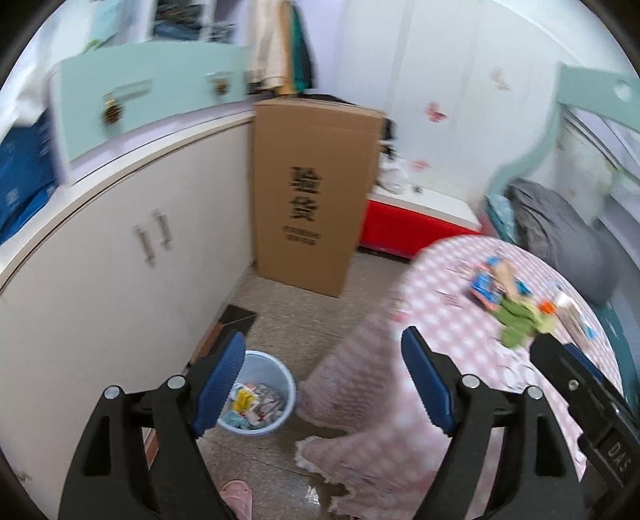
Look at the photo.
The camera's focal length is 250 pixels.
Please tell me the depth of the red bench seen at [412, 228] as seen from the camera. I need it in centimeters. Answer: 123.3 cm.
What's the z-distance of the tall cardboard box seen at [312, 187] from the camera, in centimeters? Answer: 84.5 cm.
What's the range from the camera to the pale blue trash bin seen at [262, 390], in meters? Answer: 0.731 m.
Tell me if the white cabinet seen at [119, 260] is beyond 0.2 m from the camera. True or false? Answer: True.
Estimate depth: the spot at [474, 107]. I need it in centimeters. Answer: 98.0 cm.
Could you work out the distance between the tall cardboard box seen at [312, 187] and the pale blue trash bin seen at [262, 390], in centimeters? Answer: 72.1 cm.
